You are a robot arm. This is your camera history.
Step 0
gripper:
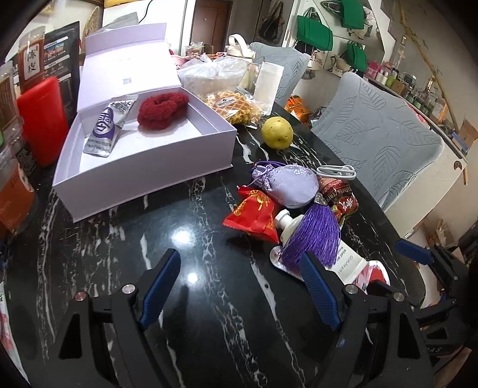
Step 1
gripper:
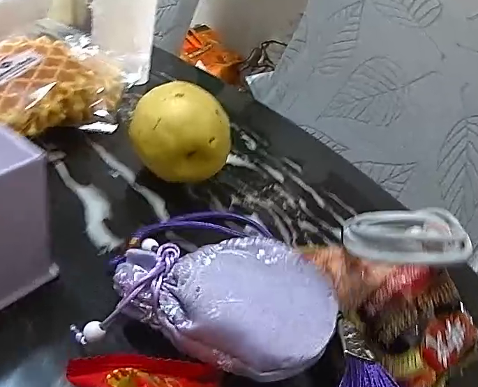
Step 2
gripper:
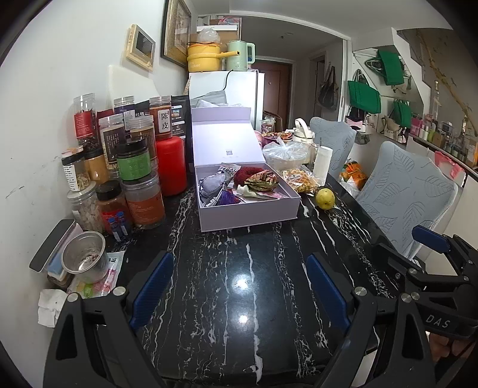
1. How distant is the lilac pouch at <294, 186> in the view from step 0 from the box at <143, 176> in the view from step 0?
The real-world distance between the box at <143, 176> in the view from step 0 and the lilac pouch at <294, 186> in the view from step 0 is approximately 0.162m.
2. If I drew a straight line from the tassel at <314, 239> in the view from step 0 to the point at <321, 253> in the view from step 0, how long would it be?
The distance from the tassel at <314, 239> in the view from step 0 to the point at <321, 253> in the view from step 0 is 0.016m.
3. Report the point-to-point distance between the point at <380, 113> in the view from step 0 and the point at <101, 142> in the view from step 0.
Measured in 3D, the distance from the point at <380, 113> in the view from step 0 to the point at <101, 142> in the view from step 0 is 0.729m.
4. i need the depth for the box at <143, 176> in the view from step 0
In camera coordinates, the box at <143, 176> in the view from step 0 has a depth of 0.178m.
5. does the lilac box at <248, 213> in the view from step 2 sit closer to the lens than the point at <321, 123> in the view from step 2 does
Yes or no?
Yes.
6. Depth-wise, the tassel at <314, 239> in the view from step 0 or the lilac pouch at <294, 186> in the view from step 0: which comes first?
Measured from the camera, the closer of the tassel at <314, 239> in the view from step 0 and the lilac pouch at <294, 186> in the view from step 0 is the tassel.
